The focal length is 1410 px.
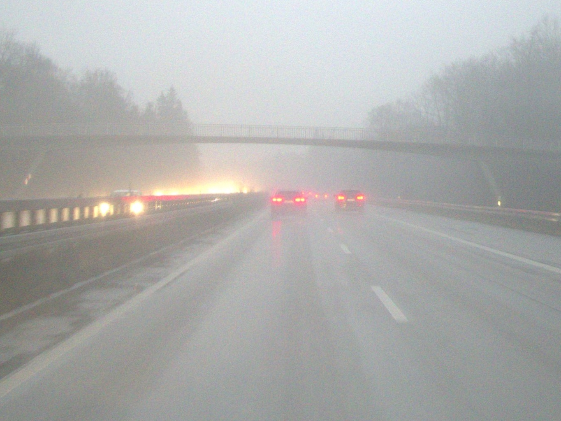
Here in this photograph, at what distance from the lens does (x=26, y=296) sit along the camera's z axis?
17614mm

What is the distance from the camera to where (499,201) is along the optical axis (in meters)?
66.9

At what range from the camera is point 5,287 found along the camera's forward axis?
60.2 ft

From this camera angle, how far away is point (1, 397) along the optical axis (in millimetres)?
10332

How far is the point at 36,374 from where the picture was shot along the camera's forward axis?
11672mm

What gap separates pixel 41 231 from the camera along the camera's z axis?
78.5 feet

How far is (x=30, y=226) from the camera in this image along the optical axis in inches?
893

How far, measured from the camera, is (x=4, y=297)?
56.2 feet

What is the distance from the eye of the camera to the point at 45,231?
24.1m

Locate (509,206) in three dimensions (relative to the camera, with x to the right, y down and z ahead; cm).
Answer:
(1089, -20, 6680)

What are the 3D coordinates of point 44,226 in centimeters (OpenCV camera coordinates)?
(-402, 27, 2409)
